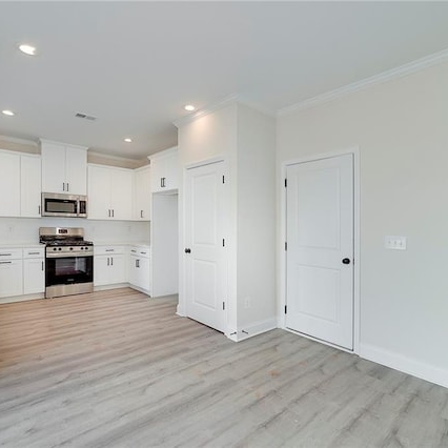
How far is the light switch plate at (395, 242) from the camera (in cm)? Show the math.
Endpoints: (384, 242), (406, 243)
Physical size ≈ 21.1 cm
Apparent size = √((406 − 384)² + (243 − 242)²) = 22 px
Focal length ≈ 300 px
Distance = focal length × physical size / apparent size = 300 × 21.1 / 22 = 287.7 cm
